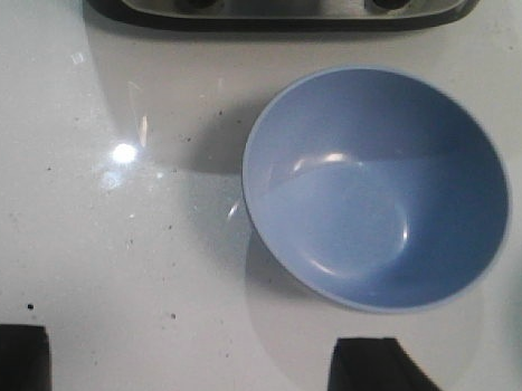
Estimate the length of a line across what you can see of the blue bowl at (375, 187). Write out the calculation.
Physical size ≈ 13.3 cm
Edge pixels: (252, 128), (497, 250)
Size in pixels = √((497 − 252)² + (250 − 128)²) = 274 px
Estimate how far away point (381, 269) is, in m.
0.315
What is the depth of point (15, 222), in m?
0.319
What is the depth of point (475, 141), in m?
0.293
